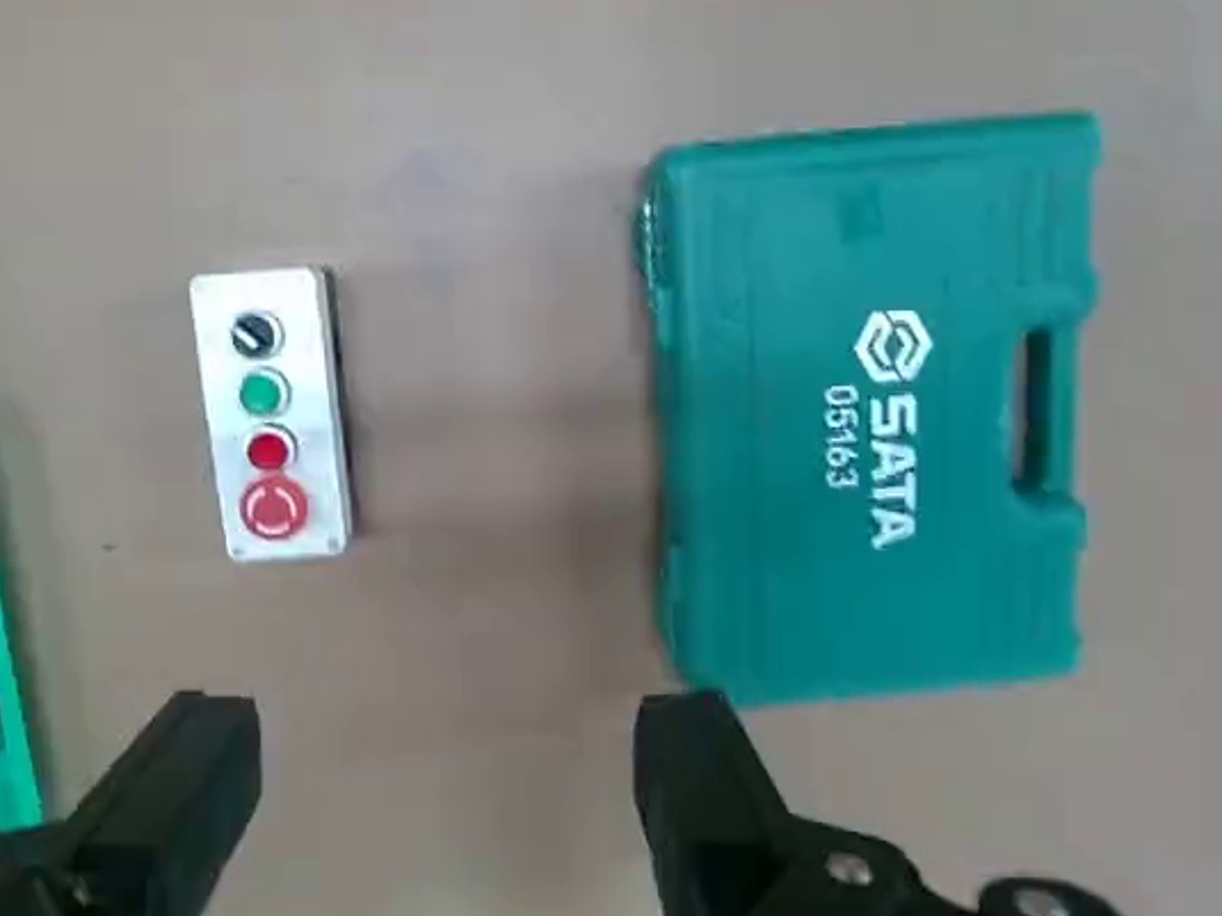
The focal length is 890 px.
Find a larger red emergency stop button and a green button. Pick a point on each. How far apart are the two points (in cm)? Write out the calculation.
Larger red emergency stop button: at (270, 505), depth ≈ 50.6 cm
Green button: at (261, 396), depth ≈ 50.1 cm
Difference across the image ≈ 6.3 cm
Depth difference = 50.6 - 50.1 = 0.5 cm
Straight-line distance = √(difference across the image² + depth difference²) = √(6.3² + 0.5²) = 6.3 cm
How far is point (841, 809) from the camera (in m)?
0.65
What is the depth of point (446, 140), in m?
0.55
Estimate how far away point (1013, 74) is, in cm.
54.9
